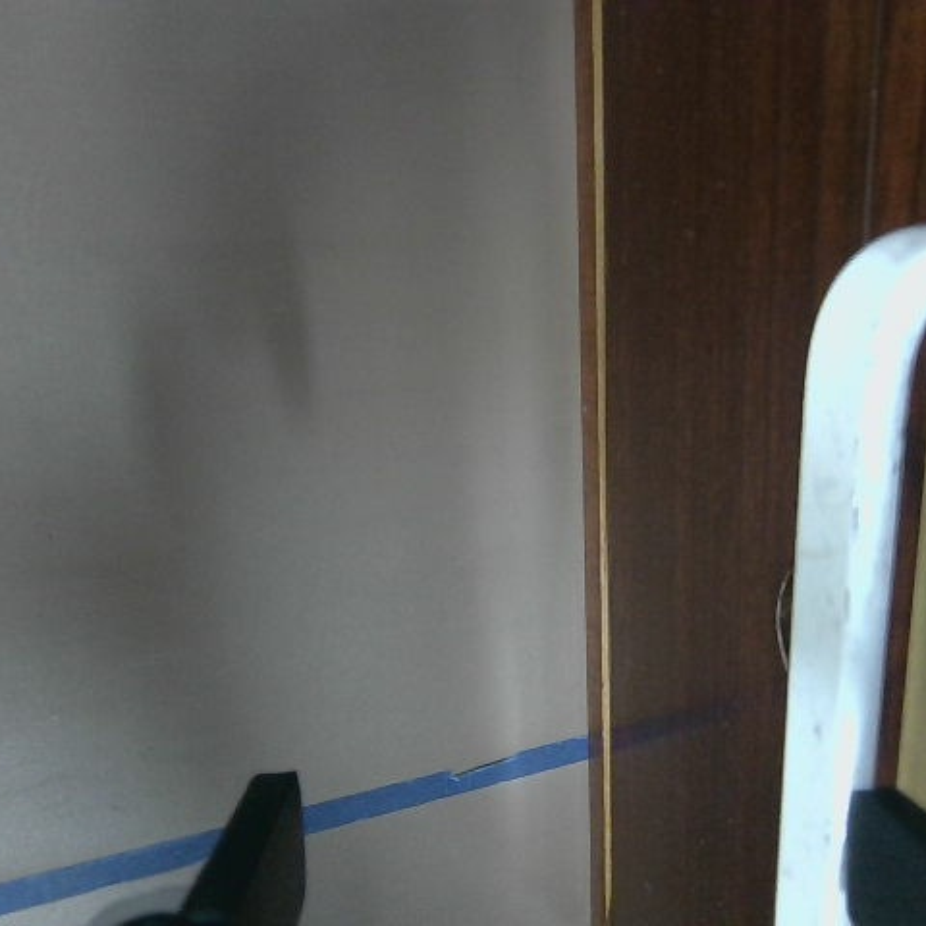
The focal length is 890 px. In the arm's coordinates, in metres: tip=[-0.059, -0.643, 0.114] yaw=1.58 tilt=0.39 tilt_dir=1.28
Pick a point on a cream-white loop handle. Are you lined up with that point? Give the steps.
Cream-white loop handle: at (890, 290)
Spot straight below the gripper: (396, 578)
Gap right in the image ≈ 0.028 m
Gap up in the image ≈ 0.087 m
Image right, in the arm's axes = (cos(yaw), sin(yaw)) = (cos(1.58), sin(1.58)) = (-0.009, 1.000)
Image up, in the arm's axes = (-sin(yaw), cos(yaw)) = (-1.000, -0.009)
Move = gap right × image right + gap up × image up = 0.028 × (-0.009, 1.000) + 0.087 × (-1.000, -0.009) = (-0.087, 0.027) m
Target = tip + move = (-0.059, -0.643) + (-0.087, 0.027) = (-0.146, -0.616) m
Length of the move = √((-0.087)² + 0.027²) = 0.091 m
Lined up (within 0.02 m)? 0.091 ≥ 0.02, so no
